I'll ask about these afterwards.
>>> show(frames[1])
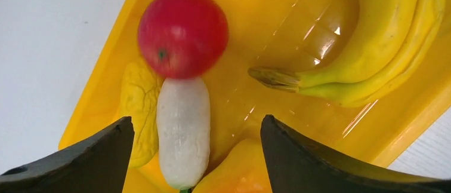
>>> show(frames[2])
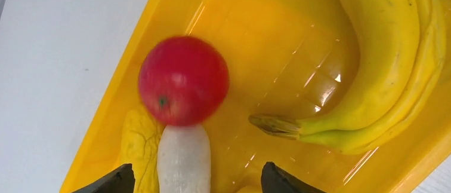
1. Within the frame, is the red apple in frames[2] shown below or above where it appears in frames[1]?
below
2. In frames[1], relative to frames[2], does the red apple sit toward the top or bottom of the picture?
top
